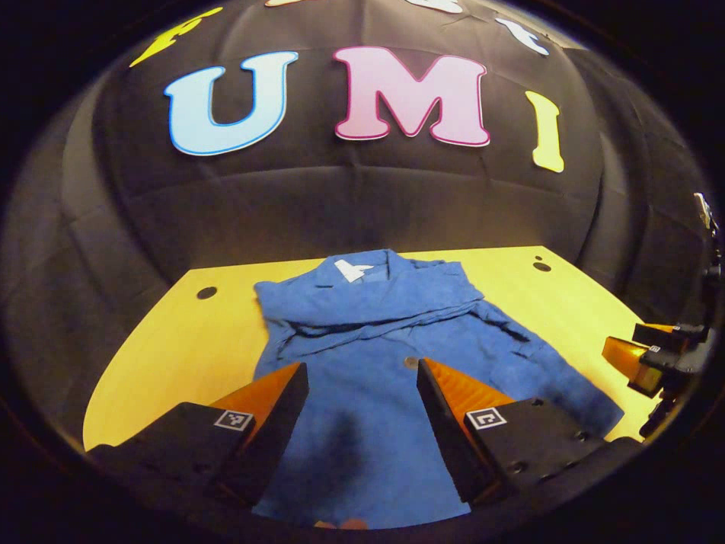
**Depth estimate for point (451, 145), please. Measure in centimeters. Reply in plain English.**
It's roughly 44.7 centimetres from the lens.

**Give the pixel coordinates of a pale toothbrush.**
I don't see any pale toothbrush in this image.

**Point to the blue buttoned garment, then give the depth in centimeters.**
(375, 334), 31.6 centimetres

